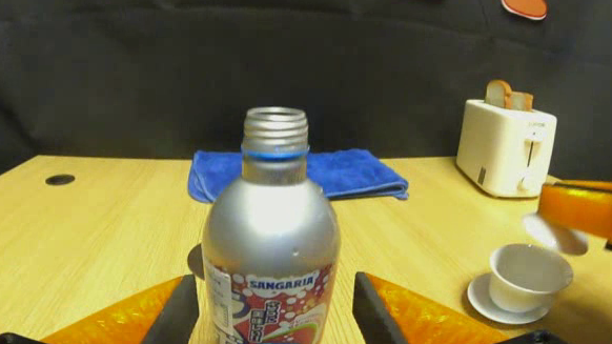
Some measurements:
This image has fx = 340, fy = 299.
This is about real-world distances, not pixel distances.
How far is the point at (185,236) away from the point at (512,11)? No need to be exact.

It comes to 83 cm.

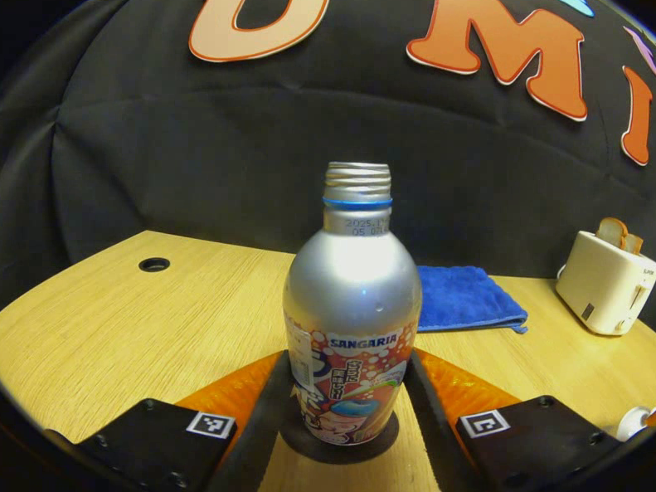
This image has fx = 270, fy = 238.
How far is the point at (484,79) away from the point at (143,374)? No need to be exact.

It comes to 62 cm.

